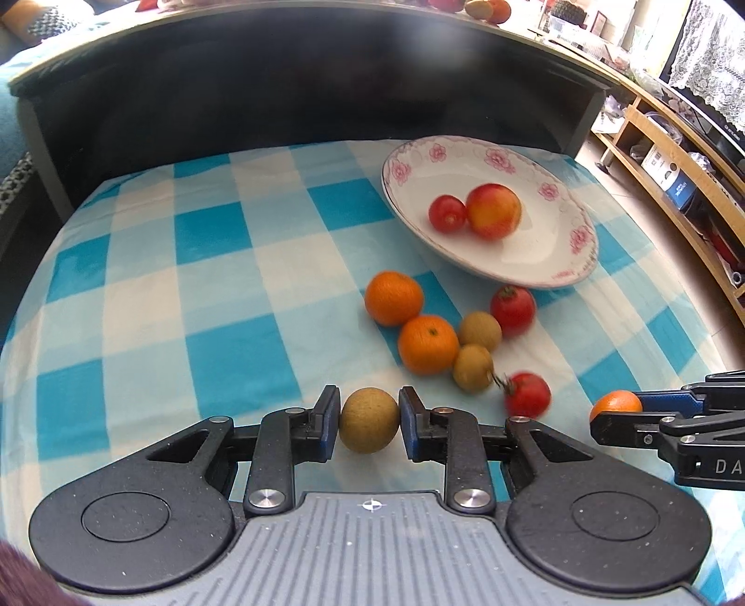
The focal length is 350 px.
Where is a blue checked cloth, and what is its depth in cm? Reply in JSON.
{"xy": [186, 279], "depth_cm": 20.2}
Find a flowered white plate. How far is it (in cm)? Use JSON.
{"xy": [535, 242], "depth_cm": 26.2}
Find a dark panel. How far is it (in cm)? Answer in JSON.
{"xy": [302, 93], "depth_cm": 25.6}
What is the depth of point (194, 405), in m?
0.16
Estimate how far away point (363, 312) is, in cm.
21.1
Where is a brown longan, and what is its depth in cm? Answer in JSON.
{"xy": [369, 427], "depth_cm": 13.6}
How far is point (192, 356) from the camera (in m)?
0.17
